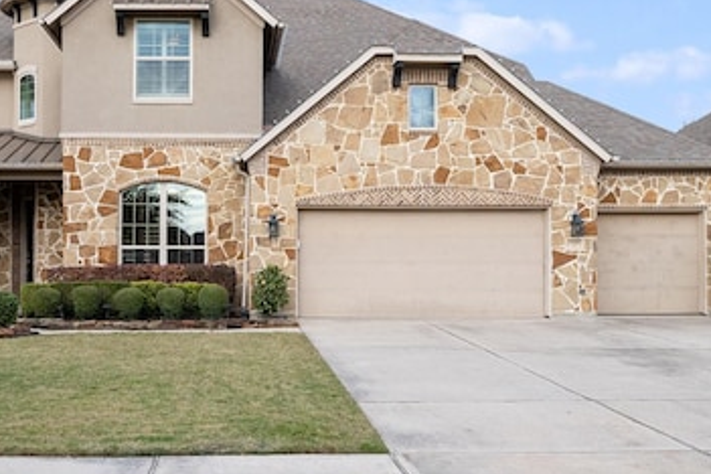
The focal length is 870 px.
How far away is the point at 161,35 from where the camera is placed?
18110 mm

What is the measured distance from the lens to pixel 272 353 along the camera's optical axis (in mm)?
12479

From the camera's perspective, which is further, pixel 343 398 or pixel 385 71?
pixel 385 71

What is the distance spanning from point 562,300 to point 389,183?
4.31 m

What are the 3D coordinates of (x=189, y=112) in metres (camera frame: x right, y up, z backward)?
(-3.54, 2.66, -18.17)

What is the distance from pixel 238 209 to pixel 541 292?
21.6 ft

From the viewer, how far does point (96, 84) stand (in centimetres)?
1791

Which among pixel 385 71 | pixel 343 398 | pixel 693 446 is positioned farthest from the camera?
pixel 385 71

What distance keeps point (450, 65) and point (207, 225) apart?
6.04 metres

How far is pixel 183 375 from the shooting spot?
10331 millimetres

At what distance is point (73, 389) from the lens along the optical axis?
935cm

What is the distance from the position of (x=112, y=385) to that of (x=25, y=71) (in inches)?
521

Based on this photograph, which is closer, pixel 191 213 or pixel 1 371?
pixel 1 371

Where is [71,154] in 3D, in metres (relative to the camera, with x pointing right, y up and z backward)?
(-6.02, 1.75, -17.91)

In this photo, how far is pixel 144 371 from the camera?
34.8ft

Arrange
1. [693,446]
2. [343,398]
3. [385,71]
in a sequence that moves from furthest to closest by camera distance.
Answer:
[385,71] → [343,398] → [693,446]

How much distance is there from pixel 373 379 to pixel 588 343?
5199mm

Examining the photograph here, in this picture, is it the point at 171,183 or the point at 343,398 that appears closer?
the point at 343,398

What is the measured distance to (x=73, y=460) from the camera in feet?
21.2

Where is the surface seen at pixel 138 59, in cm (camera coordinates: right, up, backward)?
(-461, 377, -1805)

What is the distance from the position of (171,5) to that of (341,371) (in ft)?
32.4

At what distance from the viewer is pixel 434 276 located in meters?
18.0

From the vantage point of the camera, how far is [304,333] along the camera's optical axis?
598 inches
